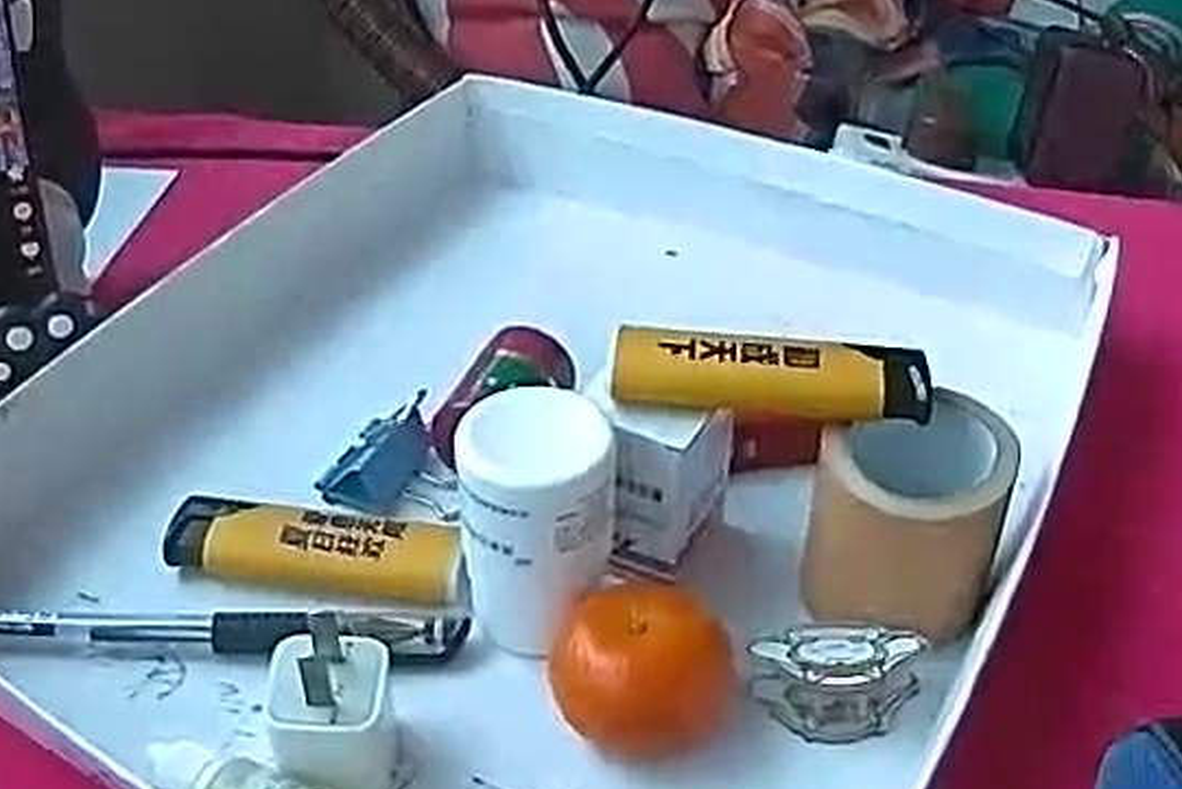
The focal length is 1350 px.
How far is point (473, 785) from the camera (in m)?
0.29
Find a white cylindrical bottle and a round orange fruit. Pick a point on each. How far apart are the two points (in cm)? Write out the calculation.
White cylindrical bottle: at (534, 486), depth ≈ 29.1 cm
Round orange fruit: at (643, 665), depth ≈ 28.7 cm
Offset across the image ≈ 4.5 cm
Depth offset = 29.1 − 28.7 = 0.4 cm
Total distance = √(offset across the image² + depth offset²) = √(4.5² + 0.4²) = 4.5 cm
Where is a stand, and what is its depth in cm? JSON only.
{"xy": [55, 90], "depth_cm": 42.6}
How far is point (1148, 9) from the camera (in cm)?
71.0
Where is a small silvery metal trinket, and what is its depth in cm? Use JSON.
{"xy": [840, 676], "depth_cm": 29.7}
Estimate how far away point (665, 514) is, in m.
0.33
